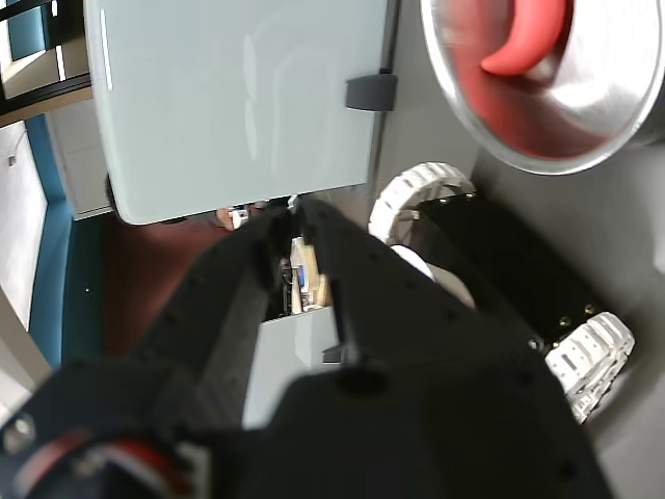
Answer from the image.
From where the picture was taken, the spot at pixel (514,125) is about 28.7 centimetres away.
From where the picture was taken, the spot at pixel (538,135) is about 27.8 centimetres away.
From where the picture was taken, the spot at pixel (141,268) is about 356.3 centimetres away.
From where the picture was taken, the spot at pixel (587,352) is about 24.3 centimetres away.
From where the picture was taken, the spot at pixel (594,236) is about 30.7 centimetres away.
